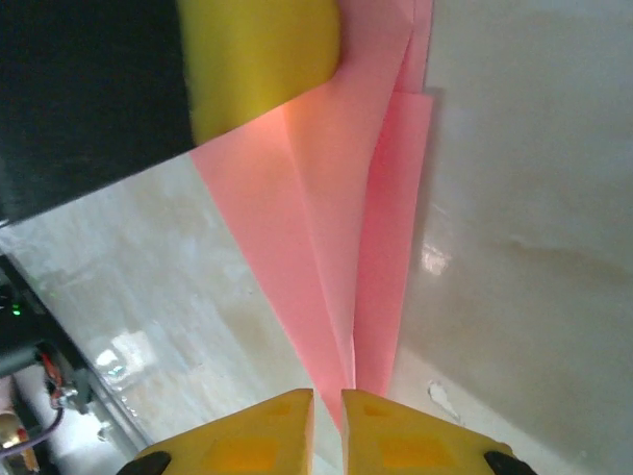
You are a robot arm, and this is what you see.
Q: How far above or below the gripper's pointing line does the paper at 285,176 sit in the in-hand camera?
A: 0.042m up.
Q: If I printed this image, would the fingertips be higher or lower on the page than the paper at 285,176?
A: Lower.
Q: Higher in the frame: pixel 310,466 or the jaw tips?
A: The jaw tips.
